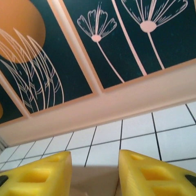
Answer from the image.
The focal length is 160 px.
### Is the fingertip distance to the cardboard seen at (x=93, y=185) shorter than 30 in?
yes

